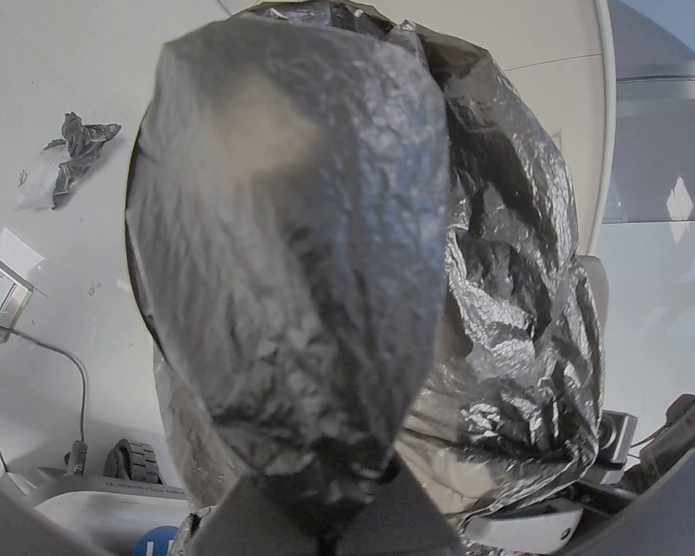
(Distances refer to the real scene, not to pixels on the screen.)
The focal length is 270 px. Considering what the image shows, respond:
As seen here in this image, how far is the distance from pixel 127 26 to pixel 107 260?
1.621 ft

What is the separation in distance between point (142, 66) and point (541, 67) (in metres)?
0.810

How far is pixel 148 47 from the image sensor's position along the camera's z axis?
0.340 meters

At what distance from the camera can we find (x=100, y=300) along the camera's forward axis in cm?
36.8

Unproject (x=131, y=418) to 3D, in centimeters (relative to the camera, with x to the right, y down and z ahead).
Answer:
(-42.6, 30.5, 42.0)

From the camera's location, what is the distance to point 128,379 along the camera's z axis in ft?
1.364

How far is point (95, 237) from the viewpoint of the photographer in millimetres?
350

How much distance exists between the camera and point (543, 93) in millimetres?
409

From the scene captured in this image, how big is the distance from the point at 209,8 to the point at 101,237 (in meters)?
0.622

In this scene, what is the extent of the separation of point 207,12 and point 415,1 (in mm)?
511

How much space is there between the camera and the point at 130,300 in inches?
16.40

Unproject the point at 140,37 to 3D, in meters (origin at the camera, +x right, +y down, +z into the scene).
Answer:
(-0.426, -0.491, 0.319)

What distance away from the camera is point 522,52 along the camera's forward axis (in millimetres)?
355

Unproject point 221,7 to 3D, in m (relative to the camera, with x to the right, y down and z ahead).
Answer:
(-0.319, -0.699, 0.437)

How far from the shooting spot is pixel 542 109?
0.440m

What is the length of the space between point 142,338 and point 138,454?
22.3 centimetres

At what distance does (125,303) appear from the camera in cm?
40.6
